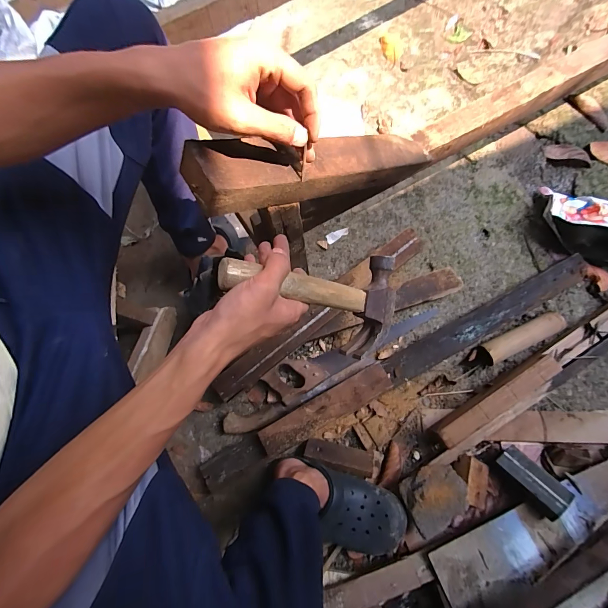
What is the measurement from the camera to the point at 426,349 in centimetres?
68.3

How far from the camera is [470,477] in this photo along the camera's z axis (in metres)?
0.599

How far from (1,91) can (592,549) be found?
934 millimetres

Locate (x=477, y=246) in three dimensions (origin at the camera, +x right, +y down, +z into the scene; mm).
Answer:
(420, -138, 783)

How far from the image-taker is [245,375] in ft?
2.199

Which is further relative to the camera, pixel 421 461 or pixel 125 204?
pixel 421 461

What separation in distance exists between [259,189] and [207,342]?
15.2cm

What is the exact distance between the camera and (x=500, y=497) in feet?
2.039

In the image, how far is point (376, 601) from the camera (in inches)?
22.17

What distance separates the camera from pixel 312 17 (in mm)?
996

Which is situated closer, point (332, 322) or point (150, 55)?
point (150, 55)

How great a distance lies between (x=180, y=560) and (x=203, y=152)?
341mm

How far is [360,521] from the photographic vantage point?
0.580 metres

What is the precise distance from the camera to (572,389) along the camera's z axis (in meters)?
0.689

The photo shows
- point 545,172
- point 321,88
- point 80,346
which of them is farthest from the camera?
point 321,88

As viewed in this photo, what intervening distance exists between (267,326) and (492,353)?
60.2 centimetres

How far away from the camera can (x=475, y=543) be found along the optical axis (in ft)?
1.885

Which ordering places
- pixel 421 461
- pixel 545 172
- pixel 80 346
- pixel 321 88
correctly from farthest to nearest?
pixel 321 88, pixel 545 172, pixel 421 461, pixel 80 346

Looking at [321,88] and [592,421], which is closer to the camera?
[592,421]

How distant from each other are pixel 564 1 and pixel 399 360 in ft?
3.825

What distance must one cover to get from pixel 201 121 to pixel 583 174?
3.249ft

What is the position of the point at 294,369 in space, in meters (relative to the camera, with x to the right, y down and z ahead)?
(-0.020, 0.145, 0.719)

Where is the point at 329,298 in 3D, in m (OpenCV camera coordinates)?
(0.027, -0.005, 0.344)
